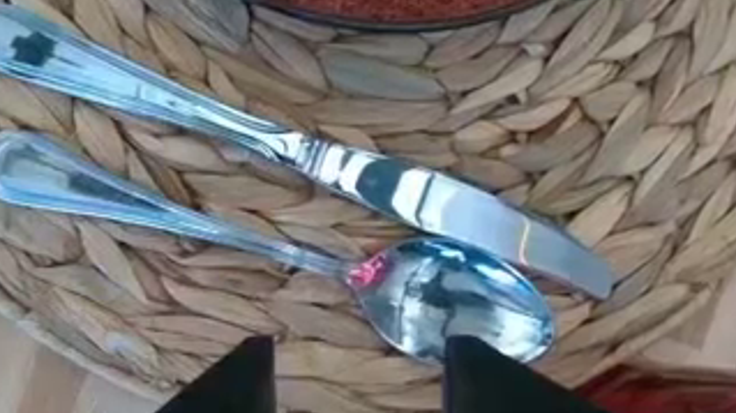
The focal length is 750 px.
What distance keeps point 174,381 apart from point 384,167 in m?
0.095

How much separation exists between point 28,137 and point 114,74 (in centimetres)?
3.2

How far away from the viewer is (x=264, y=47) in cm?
23.9

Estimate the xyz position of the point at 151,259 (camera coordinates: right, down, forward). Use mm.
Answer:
(-68, 17, 229)

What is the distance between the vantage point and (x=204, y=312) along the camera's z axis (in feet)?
0.761

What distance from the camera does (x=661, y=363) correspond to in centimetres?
26.6

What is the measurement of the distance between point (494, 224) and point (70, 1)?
5.91 inches

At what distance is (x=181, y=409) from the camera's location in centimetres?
7.8

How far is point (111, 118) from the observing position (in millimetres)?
228

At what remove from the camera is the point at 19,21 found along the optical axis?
0.716 ft

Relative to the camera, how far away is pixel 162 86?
0.227m

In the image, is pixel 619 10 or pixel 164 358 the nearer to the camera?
pixel 164 358

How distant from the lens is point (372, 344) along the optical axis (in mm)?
240

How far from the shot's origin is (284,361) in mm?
236

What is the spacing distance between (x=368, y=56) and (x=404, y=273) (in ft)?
0.236

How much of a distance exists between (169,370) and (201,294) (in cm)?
2.6

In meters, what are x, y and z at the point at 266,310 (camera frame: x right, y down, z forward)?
(-0.033, 0.033, 0.235)

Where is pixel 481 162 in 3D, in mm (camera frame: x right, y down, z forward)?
(36, -14, 250)

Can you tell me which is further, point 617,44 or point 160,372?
point 617,44

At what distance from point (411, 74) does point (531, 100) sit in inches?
1.61
